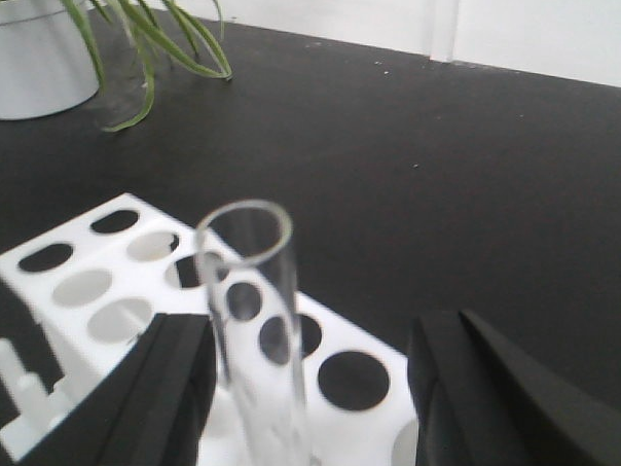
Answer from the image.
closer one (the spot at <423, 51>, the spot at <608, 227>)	the spot at <608, 227>
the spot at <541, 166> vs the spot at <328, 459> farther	the spot at <541, 166>
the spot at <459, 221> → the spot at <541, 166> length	12.1 cm
